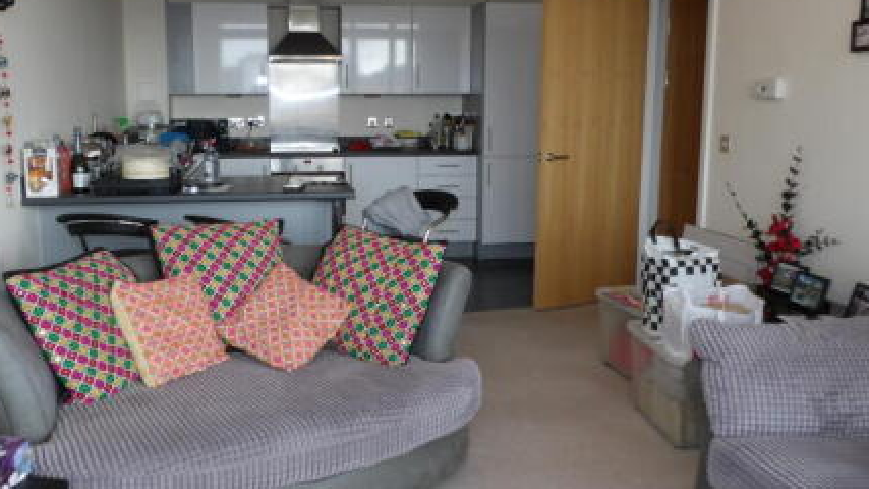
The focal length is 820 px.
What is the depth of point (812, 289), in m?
3.564
